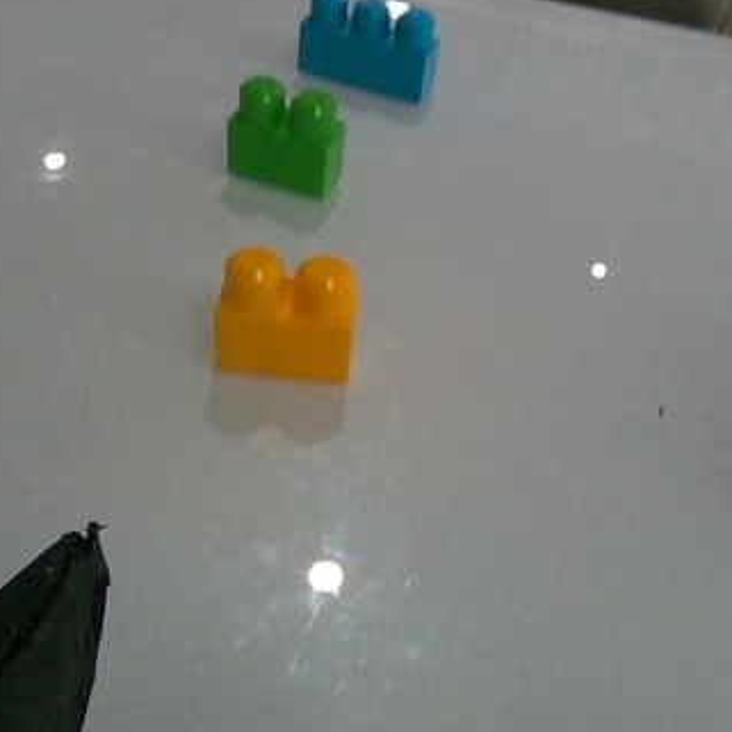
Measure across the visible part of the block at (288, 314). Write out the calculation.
Physical span ≈ 6.2 cm
Endpoints: (217, 306), (355, 322)
Span in pixels = √((355 - 217)² + (322 - 306)²) = 139 px
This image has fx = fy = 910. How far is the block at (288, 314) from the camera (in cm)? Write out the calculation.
Distance = focal length · physical span / span in pixels = 910 · 6.2 / 139 = 40.6 cm
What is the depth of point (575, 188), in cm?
58.0
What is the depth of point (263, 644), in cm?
33.0
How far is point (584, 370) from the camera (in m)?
0.45
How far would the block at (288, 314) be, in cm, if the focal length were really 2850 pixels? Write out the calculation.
Distance = focal length · physical span / span in pixels = 2850 · 6.2 / 139 = 127.1 cm
